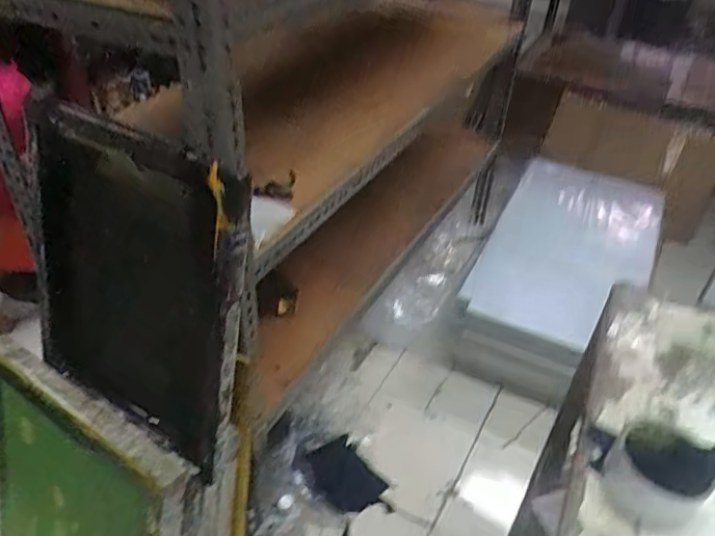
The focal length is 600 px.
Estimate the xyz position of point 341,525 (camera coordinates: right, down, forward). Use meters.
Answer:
(-0.035, 0.565, 1.321)

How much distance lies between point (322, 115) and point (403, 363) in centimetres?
76.3

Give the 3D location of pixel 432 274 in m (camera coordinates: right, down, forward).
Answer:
(0.208, 0.019, 1.658)

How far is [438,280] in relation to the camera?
1.64m

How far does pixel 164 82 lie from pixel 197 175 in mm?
112

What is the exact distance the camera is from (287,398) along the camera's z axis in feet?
3.74

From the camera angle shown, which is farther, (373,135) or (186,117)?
(373,135)

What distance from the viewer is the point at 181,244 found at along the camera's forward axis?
77.9 centimetres

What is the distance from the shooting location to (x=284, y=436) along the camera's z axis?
1304 millimetres

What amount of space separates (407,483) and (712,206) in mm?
1357

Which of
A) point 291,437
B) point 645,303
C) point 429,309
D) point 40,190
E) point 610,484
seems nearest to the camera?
point 610,484

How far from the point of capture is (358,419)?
62.75 inches

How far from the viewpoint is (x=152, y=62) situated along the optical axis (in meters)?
0.70

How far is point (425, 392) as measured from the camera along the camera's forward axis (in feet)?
5.46

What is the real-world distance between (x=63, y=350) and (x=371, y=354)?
3.001 feet

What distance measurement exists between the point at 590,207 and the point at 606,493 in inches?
59.76

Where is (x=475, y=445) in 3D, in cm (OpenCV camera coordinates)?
(31.0, 46.5, 157.8)

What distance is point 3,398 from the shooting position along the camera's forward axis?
1.01 metres

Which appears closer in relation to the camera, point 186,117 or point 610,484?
point 610,484

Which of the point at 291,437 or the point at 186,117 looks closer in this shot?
the point at 186,117

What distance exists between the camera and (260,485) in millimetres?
1225

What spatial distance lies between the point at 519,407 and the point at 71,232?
1144 mm

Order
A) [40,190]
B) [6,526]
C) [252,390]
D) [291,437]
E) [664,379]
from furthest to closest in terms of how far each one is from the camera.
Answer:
1. [291,437]
2. [6,526]
3. [252,390]
4. [40,190]
5. [664,379]
